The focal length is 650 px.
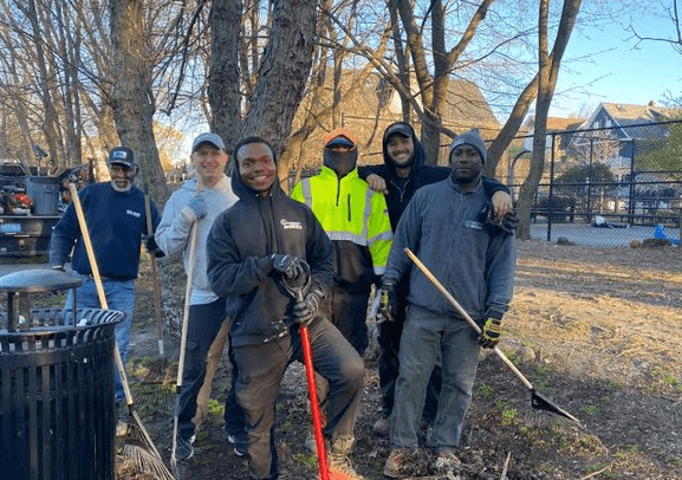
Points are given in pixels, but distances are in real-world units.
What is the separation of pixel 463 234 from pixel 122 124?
177 inches

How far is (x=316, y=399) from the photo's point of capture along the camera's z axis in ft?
10.4

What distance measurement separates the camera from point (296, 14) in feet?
16.5

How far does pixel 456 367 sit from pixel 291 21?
9.62ft

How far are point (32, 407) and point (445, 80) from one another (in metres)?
8.76

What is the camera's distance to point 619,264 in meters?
11.5

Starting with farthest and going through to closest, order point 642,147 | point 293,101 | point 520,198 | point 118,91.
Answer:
point 642,147
point 520,198
point 118,91
point 293,101

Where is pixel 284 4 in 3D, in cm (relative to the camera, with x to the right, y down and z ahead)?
(-44, -184, 503)

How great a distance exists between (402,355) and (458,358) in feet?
1.08

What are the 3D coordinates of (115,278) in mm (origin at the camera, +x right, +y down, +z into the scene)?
(-1635, 278, 4646)

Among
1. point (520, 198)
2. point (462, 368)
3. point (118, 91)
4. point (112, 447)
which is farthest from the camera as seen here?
point (520, 198)

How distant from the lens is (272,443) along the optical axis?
3403 millimetres

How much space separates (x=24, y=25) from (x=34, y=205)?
26.8 feet

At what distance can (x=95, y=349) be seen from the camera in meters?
2.67

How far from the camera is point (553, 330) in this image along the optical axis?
6531mm

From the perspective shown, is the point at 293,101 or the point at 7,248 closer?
the point at 293,101

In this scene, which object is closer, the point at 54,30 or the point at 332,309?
the point at 332,309

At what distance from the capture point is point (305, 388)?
5.19m

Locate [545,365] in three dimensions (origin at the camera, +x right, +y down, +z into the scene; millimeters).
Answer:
(1738, 1070, 5508)

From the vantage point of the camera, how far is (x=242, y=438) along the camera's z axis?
13.3 feet

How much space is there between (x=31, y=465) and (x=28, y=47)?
15.5 m

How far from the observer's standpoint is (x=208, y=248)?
10.8ft
